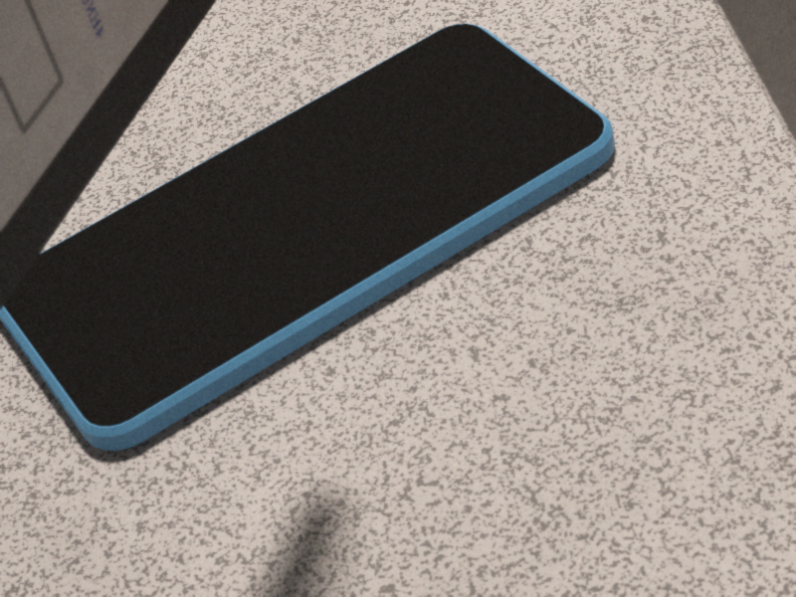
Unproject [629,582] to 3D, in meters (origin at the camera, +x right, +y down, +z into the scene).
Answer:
(0.048, 0.059, 0.367)

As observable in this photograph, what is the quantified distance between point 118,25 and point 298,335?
13.5 cm

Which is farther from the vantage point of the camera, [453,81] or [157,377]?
[453,81]

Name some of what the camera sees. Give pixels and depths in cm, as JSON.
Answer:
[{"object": "phone", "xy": [297, 230], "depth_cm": 45.6}]

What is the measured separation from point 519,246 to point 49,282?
0.402 feet

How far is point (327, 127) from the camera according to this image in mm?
484

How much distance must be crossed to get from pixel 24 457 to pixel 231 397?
2.05 inches

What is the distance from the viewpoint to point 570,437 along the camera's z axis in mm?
398

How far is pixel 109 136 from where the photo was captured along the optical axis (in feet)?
1.037

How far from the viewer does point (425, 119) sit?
477 millimetres

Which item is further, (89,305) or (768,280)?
(89,305)

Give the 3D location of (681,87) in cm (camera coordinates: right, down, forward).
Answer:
(7.6, -5.7, 47.7)

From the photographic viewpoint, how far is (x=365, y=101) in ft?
1.602

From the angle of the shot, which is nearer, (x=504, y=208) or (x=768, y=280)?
(x=768, y=280)

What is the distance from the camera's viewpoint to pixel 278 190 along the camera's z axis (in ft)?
1.539

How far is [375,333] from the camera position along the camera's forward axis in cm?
43.5

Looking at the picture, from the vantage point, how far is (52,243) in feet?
1.597
